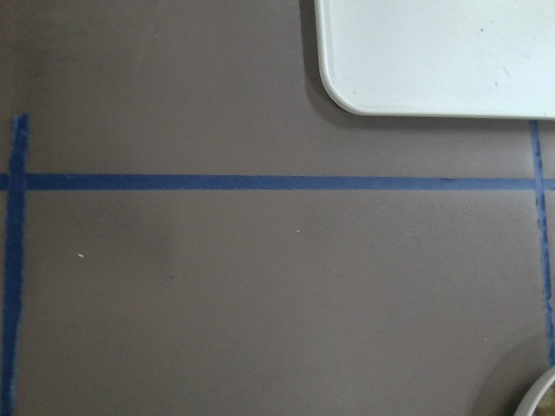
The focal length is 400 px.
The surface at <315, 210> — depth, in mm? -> It's about 285 millimetres away.
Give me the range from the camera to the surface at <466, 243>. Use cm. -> It's roughly 32.6 centimetres from the lens.
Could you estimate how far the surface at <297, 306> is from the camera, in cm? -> About 27.6 centimetres from the camera.
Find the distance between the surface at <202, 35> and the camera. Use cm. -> Somewhere near 26.9 centimetres.
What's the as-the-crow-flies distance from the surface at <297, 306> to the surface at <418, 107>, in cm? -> Around 17.8 centimetres, point to point.
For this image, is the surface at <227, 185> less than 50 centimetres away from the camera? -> yes
